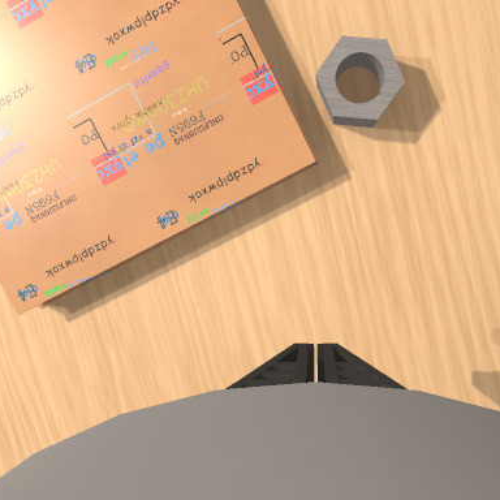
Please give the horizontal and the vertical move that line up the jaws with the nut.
20 mm to the right and 107 mm up in the tool frame.
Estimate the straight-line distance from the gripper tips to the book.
About 131 mm.
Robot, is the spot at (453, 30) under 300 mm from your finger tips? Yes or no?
Yes.
